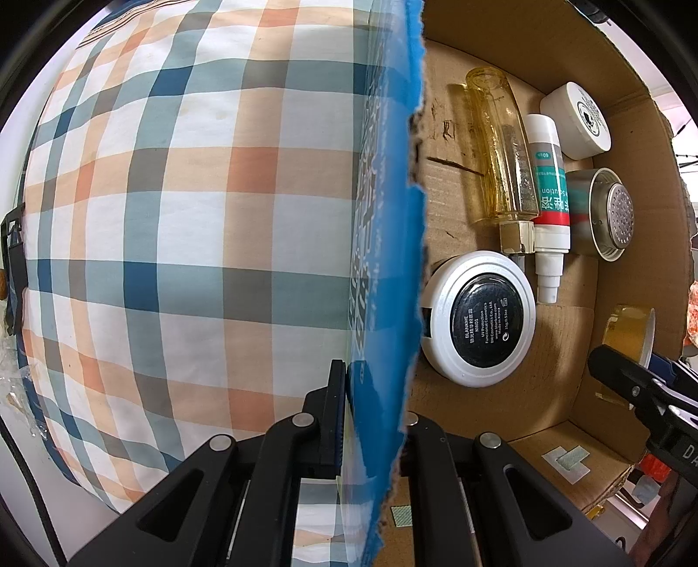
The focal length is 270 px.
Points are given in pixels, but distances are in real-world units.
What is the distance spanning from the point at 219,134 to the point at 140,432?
0.226 m

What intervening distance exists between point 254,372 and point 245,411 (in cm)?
3.0

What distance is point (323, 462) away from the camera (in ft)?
0.212

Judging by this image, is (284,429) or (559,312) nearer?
(284,429)

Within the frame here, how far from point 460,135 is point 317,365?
17.4 centimetres

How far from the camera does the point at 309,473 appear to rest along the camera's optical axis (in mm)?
66

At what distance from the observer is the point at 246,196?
0.446 ft

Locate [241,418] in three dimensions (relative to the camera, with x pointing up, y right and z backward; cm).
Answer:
(-7.9, -7.1, -15.2)

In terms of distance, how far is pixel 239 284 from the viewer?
142 millimetres

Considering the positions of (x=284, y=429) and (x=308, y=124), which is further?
(x=308, y=124)

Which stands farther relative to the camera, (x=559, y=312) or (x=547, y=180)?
(x=559, y=312)

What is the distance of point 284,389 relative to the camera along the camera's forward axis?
6.02 inches

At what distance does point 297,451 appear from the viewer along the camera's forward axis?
0.068 metres

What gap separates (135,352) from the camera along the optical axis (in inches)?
5.38

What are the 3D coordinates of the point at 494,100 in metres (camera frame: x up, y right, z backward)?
(0.134, 0.099, -0.128)

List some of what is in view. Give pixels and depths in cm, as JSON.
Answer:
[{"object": "plaid cloth", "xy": [175, 218], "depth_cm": 13.1}]

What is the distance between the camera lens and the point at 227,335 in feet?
0.474
